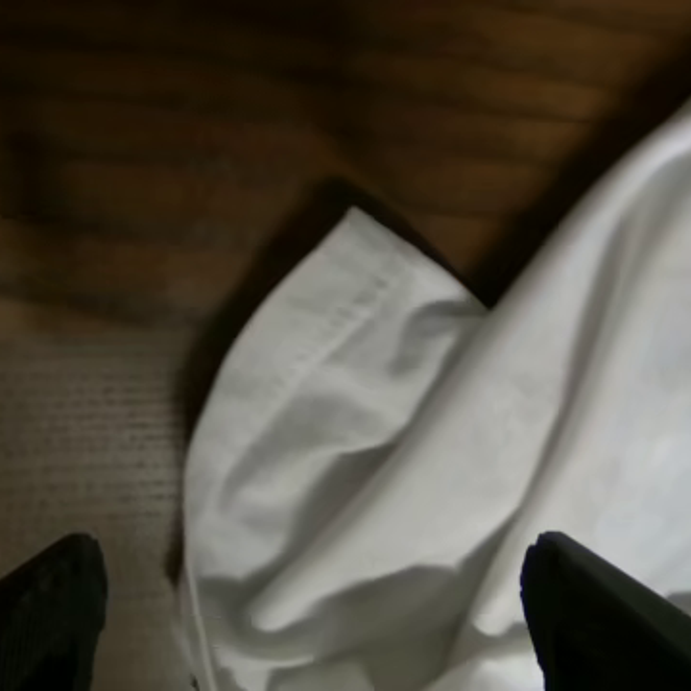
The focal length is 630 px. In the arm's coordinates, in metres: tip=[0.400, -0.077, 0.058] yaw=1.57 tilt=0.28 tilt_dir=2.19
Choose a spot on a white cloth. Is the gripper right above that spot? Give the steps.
White cloth: pixel (672, 409)
Going straight down, the gripper lands at: (256, 409)
Error right in the picture ≈ 0.110 m
Error up in the picture ≈ -0.004 m
Picture right, in the arm's axes = (cos(yaw), sin(yaw)) = (cos(1.57), sin(1.57)) = (0.001, 1.000)
Picture up, in the arm's axes = (-sin(yaw), cos(yaw)) = (-1.000, 0.001)
Move = error right × picture right + error up × picture up = 0.110 × (0.001, 1.000) + (-0.004) × (-1.000, 0.001) = (0.004, 0.110) m
Target = tip + move = (0.400, -0.077) + (0.004, 0.110) = (0.404, 0.033) m
Length of the move = √(0.004² + 0.110²) = 0.110 m
Lined up (within 0.02 m)? 0.110 ≥ 0.02, so no
